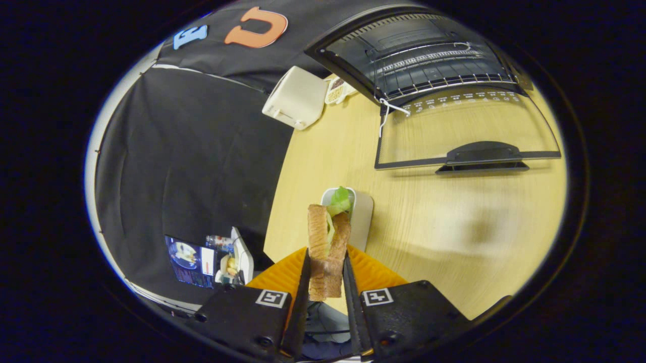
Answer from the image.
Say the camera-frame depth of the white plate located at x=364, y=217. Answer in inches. 8.9
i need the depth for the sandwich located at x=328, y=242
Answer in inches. 4.9
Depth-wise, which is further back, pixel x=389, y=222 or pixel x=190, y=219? pixel x=190, y=219
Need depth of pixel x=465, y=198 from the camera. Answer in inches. 5.7
